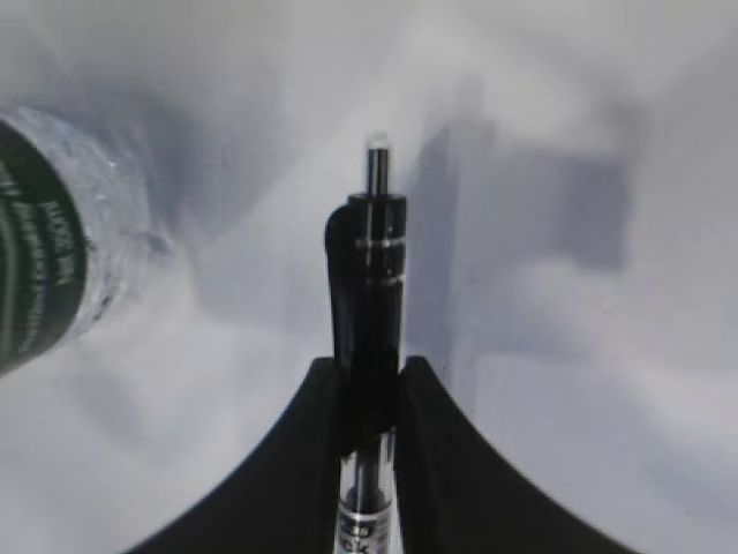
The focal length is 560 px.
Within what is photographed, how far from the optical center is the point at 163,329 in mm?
158

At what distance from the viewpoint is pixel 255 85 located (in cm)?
13.8

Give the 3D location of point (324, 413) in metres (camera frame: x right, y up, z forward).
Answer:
(-0.008, -0.026, 0.092)

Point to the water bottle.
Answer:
[45,244]

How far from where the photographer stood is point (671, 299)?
0.446 feet

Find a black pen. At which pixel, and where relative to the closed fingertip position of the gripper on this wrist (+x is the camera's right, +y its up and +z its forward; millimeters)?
[371,283], offset (1, 20, -17)

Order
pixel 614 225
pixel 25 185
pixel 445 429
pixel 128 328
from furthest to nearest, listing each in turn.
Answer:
pixel 128 328 > pixel 614 225 > pixel 25 185 > pixel 445 429

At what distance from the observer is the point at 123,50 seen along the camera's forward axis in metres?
0.140

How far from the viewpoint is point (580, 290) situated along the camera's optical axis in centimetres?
13.8

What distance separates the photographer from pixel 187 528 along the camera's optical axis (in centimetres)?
6.4

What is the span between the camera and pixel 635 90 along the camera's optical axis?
126 millimetres

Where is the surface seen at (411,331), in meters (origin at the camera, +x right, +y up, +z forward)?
(0.010, -0.020, 0.147)

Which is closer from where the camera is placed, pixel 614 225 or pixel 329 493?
pixel 329 493

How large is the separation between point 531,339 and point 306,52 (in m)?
0.089

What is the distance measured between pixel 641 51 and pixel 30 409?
0.190 metres

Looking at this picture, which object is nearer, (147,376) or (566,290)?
(566,290)

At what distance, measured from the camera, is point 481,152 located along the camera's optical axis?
5.26 inches

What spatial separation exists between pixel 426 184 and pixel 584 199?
1.45 inches

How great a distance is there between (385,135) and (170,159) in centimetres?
5.6
